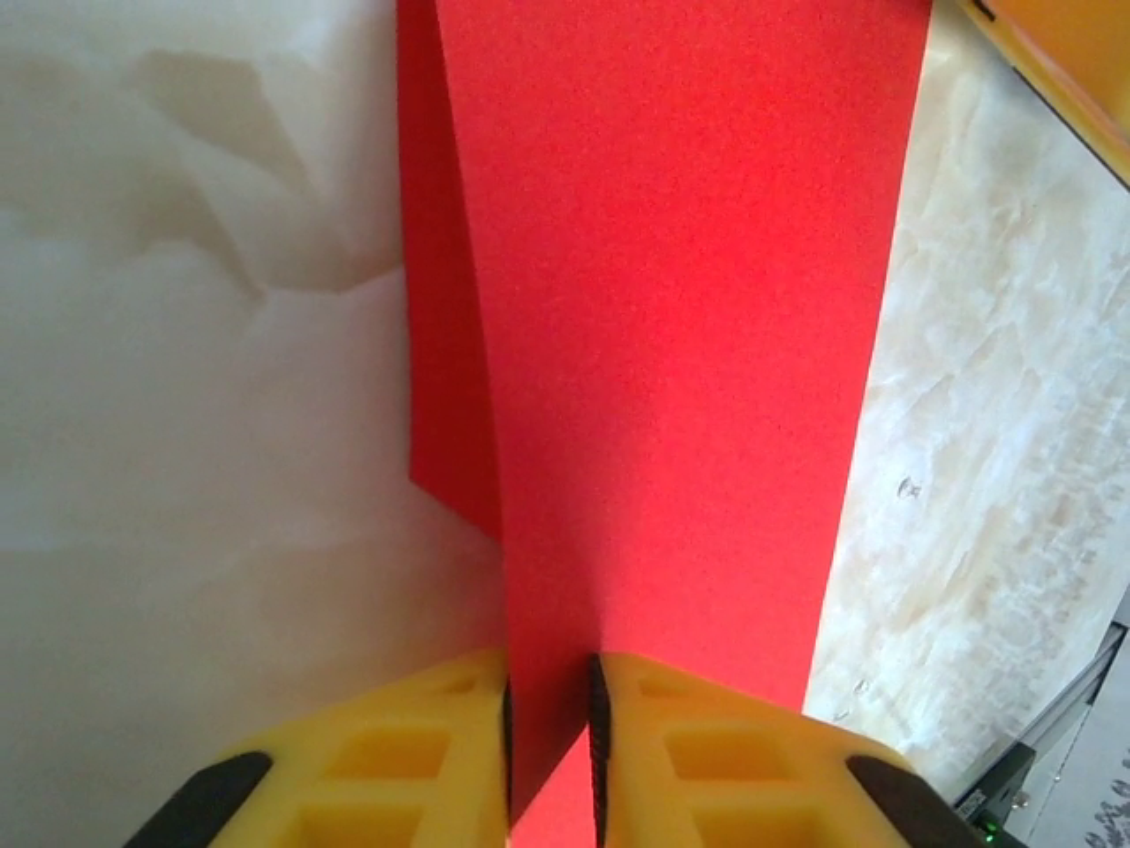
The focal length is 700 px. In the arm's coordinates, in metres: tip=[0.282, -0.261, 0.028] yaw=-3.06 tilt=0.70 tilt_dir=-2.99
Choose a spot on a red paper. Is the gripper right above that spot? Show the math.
Red paper: pixel (682, 336)
Spot straight below the gripper: (559, 683)
Error right in the image ~ 0.032 m
Error up in the image ~ 0.040 m
Image right, in the arm's axes = (cos(yaw), sin(yaw)) = (cos(-3.06), sin(-3.06)) = (-0.997, -0.082)
Image up, in the arm's axes = (-sin(yaw), cos(yaw)) = (0.082, -0.997)
Move = error right * image right + error up * image up = 0.032 * (-0.997, -0.082) + 0.040 * (0.082, -0.997) = (-0.029, -0.043) m
Target = tip + move = (0.282, -0.261) + (-0.029, -0.043) = (0.253, -0.304) m
Distance to move = sqrt((-0.029)**2 + (-0.043)**2) = 0.052 m
Lined up (within 0.02 m)? 0.052 >= 0.02, so no
